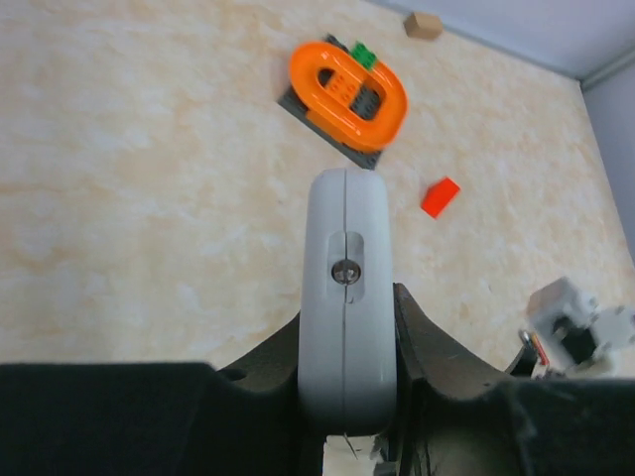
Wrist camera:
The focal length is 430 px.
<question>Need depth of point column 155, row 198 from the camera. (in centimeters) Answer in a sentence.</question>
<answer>I'd estimate 38.0cm.</answer>
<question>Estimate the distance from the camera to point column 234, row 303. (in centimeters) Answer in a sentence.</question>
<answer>I'd estimate 38.2cm.</answer>
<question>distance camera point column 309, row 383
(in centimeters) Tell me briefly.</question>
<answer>7.8cm, roughly.</answer>
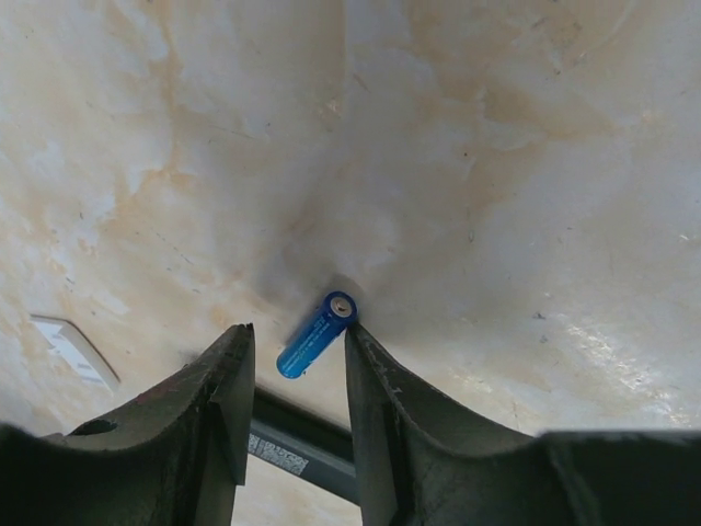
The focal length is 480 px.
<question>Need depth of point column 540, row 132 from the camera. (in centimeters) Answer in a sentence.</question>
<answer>I'd estimate 9.2cm.</answer>
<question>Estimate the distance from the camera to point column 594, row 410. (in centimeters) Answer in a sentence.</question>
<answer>I'd estimate 13.9cm.</answer>
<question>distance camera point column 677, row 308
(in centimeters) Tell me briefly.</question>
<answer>10.9cm, roughly.</answer>
